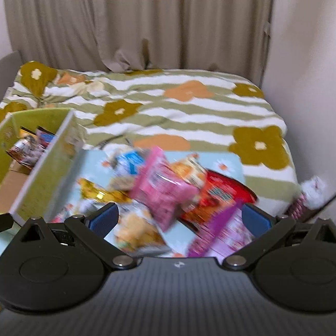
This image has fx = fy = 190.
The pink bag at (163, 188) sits 32.0 centimetres from the camera.
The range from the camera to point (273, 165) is 66.2 centimetres.
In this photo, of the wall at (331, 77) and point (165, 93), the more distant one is point (165, 93).
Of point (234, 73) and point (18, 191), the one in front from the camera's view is point (18, 191).
